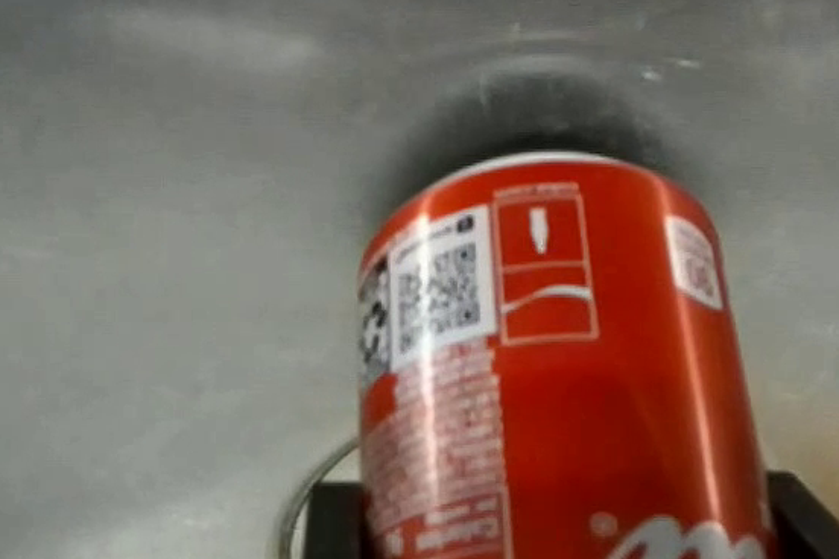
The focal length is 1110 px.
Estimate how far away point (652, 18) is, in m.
0.16
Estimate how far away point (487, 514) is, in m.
0.14
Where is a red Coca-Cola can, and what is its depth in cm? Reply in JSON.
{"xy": [557, 401], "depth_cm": 13.7}
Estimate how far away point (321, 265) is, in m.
0.19
